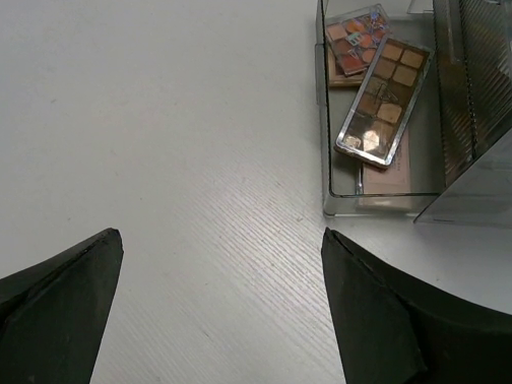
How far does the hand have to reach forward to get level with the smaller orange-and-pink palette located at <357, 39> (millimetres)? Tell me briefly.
Close to 296 millimetres.

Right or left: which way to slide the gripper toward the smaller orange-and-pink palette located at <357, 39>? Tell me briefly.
Confirmed: right.

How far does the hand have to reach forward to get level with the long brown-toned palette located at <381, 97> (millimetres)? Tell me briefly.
About 218 millimetres along the axis.

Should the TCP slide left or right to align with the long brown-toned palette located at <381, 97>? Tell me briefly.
Right!

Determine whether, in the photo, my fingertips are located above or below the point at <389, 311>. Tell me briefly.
The fingertips appear above the point at <389, 311> in the photo.

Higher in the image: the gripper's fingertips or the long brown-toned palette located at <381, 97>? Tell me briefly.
In the image, the long brown-toned palette located at <381, 97> appears higher than the gripper's fingertips.

